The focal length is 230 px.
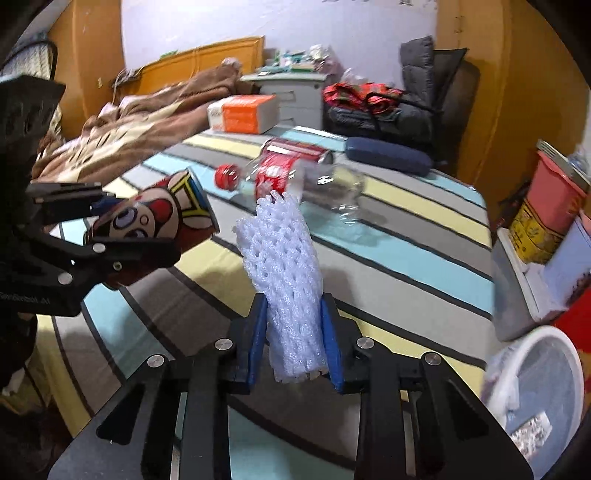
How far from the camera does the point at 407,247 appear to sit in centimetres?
20.7

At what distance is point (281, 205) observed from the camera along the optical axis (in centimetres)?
13.8

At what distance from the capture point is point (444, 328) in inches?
5.72

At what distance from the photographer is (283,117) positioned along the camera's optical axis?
951 mm

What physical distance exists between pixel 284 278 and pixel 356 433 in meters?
0.111

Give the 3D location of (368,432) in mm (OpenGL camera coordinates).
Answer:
(19, -46, -39)

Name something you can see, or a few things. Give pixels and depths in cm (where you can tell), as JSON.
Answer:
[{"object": "brown blanket", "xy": [122, 137], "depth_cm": 61.8}, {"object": "white foam net sleeve", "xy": [286, 273]}, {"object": "white trash bin", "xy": [536, 388]}]

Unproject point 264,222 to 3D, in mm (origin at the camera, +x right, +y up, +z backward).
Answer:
(-14, 13, -130)

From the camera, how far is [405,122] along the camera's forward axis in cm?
65.4

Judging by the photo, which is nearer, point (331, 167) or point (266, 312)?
point (266, 312)

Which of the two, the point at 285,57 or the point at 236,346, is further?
the point at 285,57

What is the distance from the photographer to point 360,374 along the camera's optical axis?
6.3 cm

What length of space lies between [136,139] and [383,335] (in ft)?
2.851

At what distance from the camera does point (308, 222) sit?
0.235 meters

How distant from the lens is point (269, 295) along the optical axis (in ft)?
0.349

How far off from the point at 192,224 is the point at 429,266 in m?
0.205

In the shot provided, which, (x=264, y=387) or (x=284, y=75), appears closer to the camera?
(x=264, y=387)

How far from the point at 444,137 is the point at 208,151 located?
82.4 cm
